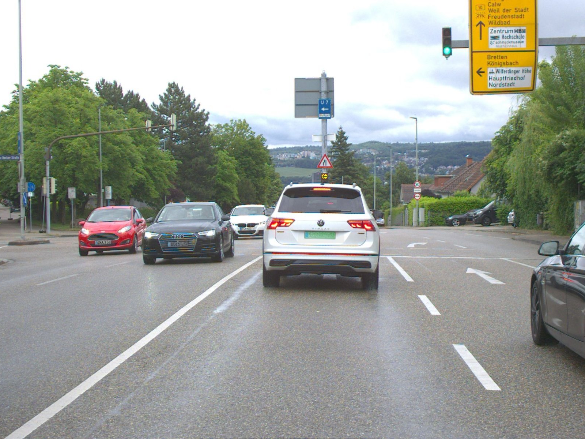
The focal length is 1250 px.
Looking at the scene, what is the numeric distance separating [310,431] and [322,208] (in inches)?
421

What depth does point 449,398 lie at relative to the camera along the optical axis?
955cm

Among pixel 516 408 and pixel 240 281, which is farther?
pixel 240 281

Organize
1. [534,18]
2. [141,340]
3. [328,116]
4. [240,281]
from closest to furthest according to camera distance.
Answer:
[141,340] → [240,281] → [534,18] → [328,116]

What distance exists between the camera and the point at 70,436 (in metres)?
7.94

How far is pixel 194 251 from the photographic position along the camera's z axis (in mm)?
28644

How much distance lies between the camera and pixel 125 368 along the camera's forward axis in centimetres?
1095

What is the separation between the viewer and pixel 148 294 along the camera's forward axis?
743 inches

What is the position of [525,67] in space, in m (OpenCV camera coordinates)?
(6.79, -4.38, 36.42)

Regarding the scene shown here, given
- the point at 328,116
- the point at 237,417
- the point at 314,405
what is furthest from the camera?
the point at 328,116

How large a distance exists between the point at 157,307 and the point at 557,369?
7.19 metres

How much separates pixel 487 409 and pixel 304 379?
72.7 inches

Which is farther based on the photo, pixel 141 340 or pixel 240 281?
pixel 240 281

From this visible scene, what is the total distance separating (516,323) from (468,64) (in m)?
22.3

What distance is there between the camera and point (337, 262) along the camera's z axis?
18.6 m

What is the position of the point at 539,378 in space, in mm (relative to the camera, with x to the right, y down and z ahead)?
(2078, 1330, 10561)

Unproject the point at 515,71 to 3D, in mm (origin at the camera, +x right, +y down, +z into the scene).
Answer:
(6499, -4273, 36448)

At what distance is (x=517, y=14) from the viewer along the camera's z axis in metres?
36.3

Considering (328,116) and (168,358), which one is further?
(328,116)

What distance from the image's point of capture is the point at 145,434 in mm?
8055

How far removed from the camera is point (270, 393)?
9587mm

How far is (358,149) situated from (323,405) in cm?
5433

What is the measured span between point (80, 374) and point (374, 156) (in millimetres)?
52920
